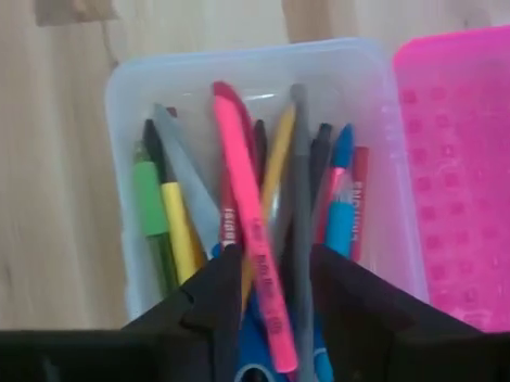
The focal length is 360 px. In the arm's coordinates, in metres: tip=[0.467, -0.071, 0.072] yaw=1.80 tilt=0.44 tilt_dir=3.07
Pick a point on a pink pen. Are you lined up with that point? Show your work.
Pink pen: at (243, 179)
Going straight down, the gripper lands at: (249, 244)
Offset right in the image: about -0.002 m
Offset up in the image: about 0.030 m
Image right, in the arm's axes = (cos(yaw), sin(yaw)) = (cos(1.80), sin(1.80)) = (-0.227, 0.974)
Image up, in the arm's axes = (-sin(yaw), cos(yaw)) = (-0.974, -0.227)
Move = offset right * image right + offset up * image up = -0.002 * (-0.227, 0.974) + 0.030 * (-0.974, -0.227) = (-0.029, -0.009) m
Target = tip + move = (0.467, -0.071) + (-0.029, -0.009) = (0.438, -0.080) m
Distance to move = sqrt((-0.029)^2 + (-0.009)^2) = 0.030 m
Lined up (within 0.02 m)? 0.030 >= 0.02, so no
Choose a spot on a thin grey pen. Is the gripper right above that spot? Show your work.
Thin grey pen: at (204, 213)
Going straight down, the gripper lands at: (249, 244)
Offset right in the image: about -0.020 m
Offset up in the image: about 0.015 m
Image right, in the arm's axes = (cos(yaw), sin(yaw)) = (cos(1.80), sin(1.80)) = (-0.227, 0.974)
Image up, in the arm's axes = (-sin(yaw), cos(yaw)) = (-0.974, -0.227)
Move = offset right * image right + offset up * image up = -0.020 * (-0.227, 0.974) + 0.015 * (-0.974, -0.227) = (-0.010, -0.023) m
Target = tip + move = (0.467, -0.071) + (-0.010, -0.023) = (0.457, -0.094) m
Distance to move = sqrt((-0.010)^2 + (-0.023)^2) = 0.025 m
Lined up (within 0.02 m)? 0.025 >= 0.02, so no
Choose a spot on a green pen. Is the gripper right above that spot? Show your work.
Green pen: at (147, 183)
Going straight down, the gripper lands at: (249, 244)
Offset right in the image: about -0.047 m
Offset up in the image: about 0.028 m
Image right, in the arm's axes = (cos(yaw), sin(yaw)) = (cos(1.80), sin(1.80)) = (-0.227, 0.974)
Image up, in the arm's axes = (-sin(yaw), cos(yaw)) = (-0.974, -0.227)
Move = offset right * image right + offset up * image up = -0.047 * (-0.227, 0.974) + 0.028 * (-0.974, -0.227) = (-0.017, -0.052) m
Target = tip + move = (0.467, -0.071) + (-0.017, -0.052) = (0.450, -0.123) m
Distance to move = sqrt((-0.017)^2 + (-0.052)^2) = 0.055 m
Lined up (within 0.02 m)? 0.055 >= 0.02, so no
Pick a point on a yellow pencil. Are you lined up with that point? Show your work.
Yellow pencil: at (283, 130)
Going straight down, the gripper lands at: (249, 244)
Offset right in the image: about 0.019 m
Offset up in the image: about 0.057 m
Image right, in the arm's axes = (cos(yaw), sin(yaw)) = (cos(1.80), sin(1.80)) = (-0.227, 0.974)
Image up, in the arm's axes = (-sin(yaw), cos(yaw)) = (-0.974, -0.227)
Move = offset right * image right + offset up * image up = 0.019 * (-0.227, 0.974) + 0.057 * (-0.974, -0.227) = (-0.060, 0.006) m
Target = tip + move = (0.467, -0.071) + (-0.060, 0.006) = (0.407, -0.065) m
Distance to move = sqrt((-0.060)^2 + 0.006^2) = 0.060 m
Lined up (within 0.02 m)? 0.060 >= 0.02, so no
